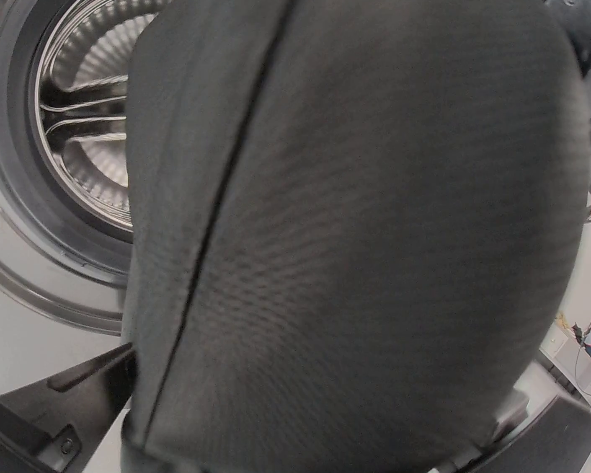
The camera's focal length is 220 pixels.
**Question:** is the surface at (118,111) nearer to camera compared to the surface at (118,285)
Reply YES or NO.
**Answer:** NO

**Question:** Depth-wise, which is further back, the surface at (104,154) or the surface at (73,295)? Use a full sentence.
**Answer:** Of the pair the surface at (104,154) and the surface at (73,295), the one farther out is the surface at (104,154).

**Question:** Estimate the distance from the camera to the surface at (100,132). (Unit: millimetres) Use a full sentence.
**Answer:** The depth of the surface at (100,132) is 265 millimetres.

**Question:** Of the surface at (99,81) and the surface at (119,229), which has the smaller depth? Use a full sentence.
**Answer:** Of the surface at (119,229) and the surface at (99,81), the one nearer the lens is the surface at (119,229).

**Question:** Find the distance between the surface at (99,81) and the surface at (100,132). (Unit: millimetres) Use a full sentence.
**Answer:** Taking depth into account, the surface at (99,81) and the surface at (100,132) are 94 millimetres apart.

